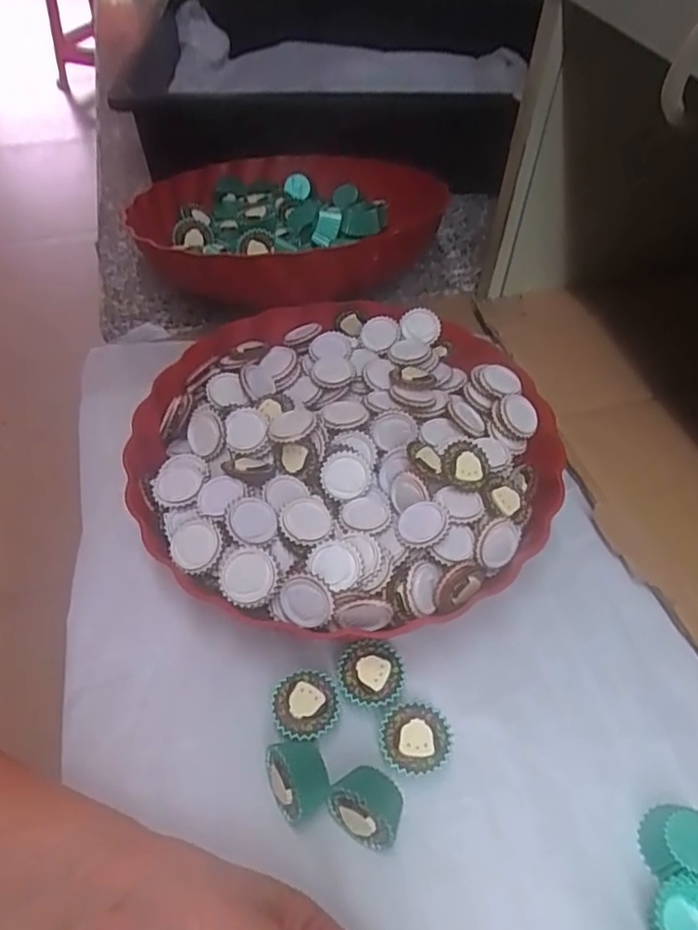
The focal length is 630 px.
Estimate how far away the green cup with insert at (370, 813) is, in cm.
27.2
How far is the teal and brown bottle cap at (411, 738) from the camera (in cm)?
29.1
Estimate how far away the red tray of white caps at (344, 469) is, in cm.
37.2
